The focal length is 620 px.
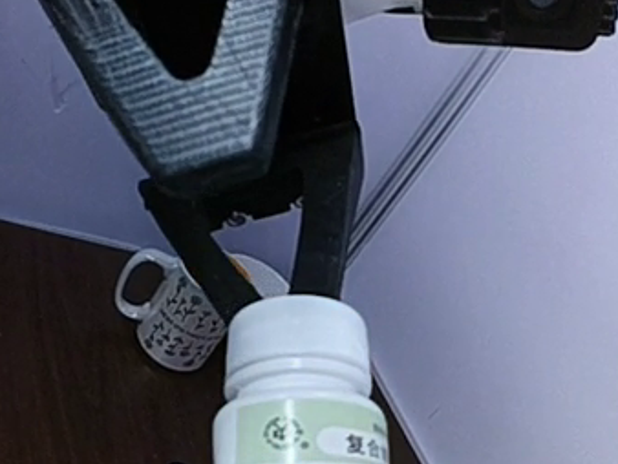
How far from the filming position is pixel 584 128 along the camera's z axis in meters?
0.736

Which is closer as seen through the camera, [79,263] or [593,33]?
[593,33]

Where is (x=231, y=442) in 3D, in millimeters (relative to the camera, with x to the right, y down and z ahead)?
(-12, 32, 90)

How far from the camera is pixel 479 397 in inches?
30.20

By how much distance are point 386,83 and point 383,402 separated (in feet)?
1.467

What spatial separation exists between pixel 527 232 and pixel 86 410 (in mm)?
566

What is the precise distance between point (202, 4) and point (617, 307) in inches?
26.22

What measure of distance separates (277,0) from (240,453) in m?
0.068

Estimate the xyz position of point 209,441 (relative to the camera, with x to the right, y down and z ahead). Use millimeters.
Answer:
(-101, 214, 605)

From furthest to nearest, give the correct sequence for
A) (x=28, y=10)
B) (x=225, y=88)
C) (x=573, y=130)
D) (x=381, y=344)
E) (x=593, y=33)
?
(x=381, y=344), (x=573, y=130), (x=28, y=10), (x=593, y=33), (x=225, y=88)

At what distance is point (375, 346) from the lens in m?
0.929

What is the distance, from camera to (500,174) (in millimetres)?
826

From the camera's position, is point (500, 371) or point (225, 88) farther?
point (500, 371)

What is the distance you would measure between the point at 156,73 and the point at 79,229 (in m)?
0.779

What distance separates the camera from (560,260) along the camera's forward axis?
2.381 feet

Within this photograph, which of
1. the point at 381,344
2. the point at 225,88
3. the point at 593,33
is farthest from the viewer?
the point at 381,344

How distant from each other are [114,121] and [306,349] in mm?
45

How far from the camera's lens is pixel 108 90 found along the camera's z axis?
84 mm

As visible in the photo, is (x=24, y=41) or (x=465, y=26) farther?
(x=24, y=41)

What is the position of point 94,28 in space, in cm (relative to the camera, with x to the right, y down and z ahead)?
(-3.3, -3.1, 8.7)

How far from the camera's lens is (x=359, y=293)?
3.236 ft

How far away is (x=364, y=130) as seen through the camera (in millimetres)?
894

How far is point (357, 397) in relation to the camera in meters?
0.096
